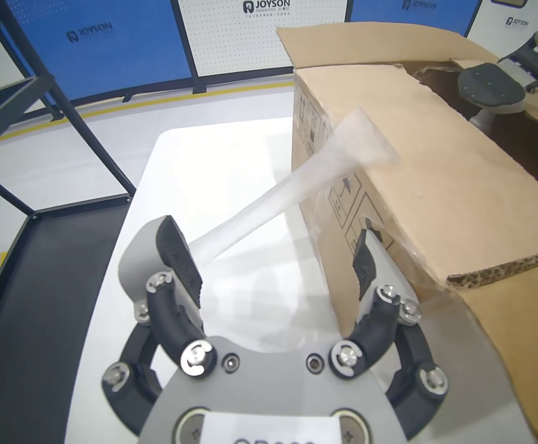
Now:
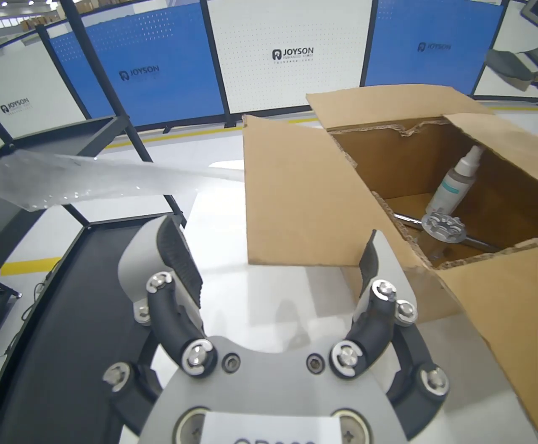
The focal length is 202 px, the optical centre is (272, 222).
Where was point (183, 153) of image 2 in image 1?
[148, 124]
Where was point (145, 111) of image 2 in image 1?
[100, 77]
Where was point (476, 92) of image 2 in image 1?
hidden
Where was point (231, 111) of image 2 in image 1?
[199, 74]
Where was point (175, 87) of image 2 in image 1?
[133, 47]
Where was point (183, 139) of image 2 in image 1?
[148, 109]
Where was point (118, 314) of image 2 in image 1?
[73, 316]
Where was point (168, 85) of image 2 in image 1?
[124, 44]
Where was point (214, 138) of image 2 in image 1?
[182, 106]
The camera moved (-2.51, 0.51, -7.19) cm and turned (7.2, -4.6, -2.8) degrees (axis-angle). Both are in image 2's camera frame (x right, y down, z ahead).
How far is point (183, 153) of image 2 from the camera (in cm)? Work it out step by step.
Match in image 1: (148, 124)
Lens distortion: too large to triangulate
Depth by eye ≈ 195.1 cm
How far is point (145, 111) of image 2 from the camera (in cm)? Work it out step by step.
Match in image 1: (100, 77)
Lens distortion: too large to triangulate
Depth by eye ≈ 213.7 cm
